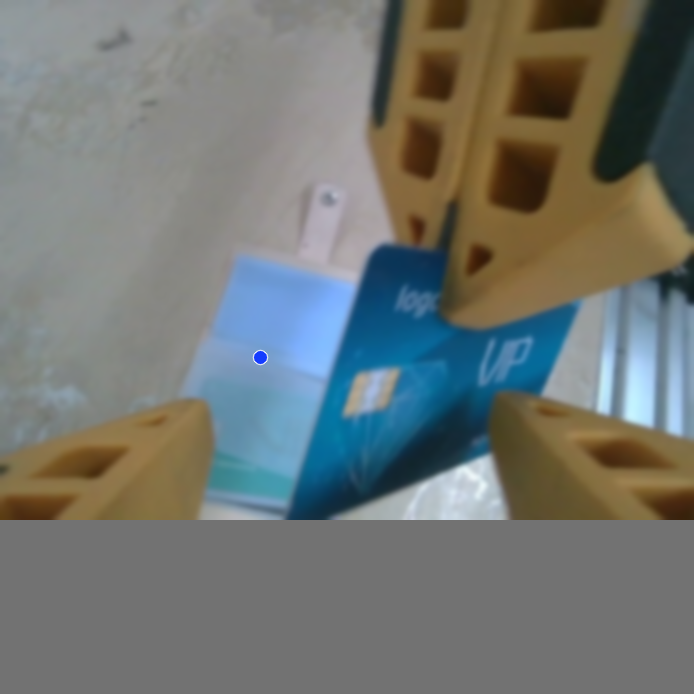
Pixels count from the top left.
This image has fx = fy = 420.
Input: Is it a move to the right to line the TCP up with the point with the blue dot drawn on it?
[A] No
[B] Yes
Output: A
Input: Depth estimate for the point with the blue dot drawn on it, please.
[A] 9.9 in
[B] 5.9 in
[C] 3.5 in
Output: A
